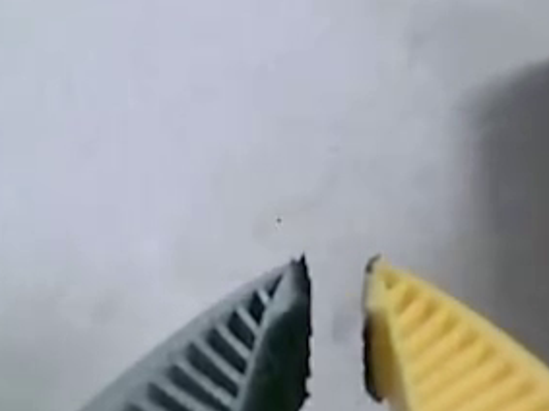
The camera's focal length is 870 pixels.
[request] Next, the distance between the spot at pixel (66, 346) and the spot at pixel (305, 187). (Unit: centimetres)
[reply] 7.9
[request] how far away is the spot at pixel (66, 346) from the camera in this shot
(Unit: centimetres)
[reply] 24.3
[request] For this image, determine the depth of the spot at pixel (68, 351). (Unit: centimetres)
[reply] 24.2
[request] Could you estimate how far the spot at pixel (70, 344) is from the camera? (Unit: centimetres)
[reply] 24.3
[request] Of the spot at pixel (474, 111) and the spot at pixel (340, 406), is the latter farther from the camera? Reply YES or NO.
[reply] NO.
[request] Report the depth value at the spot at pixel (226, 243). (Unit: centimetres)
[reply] 25.6
